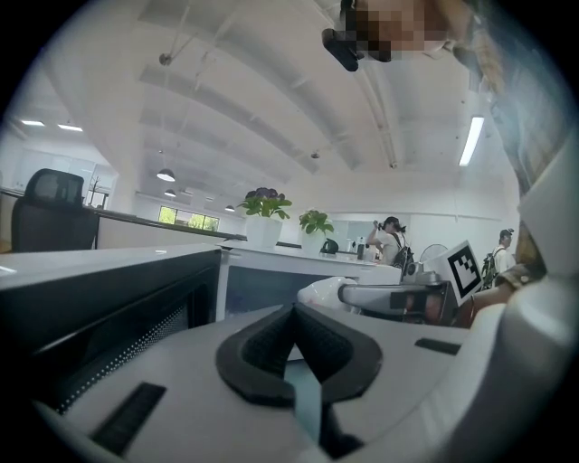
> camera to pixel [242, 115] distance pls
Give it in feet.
approx. 8 ft
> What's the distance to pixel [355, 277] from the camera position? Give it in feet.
approx. 1 ft
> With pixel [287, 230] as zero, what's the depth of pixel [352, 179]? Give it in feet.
approx. -4 ft
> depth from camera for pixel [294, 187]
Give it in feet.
approx. 17 ft
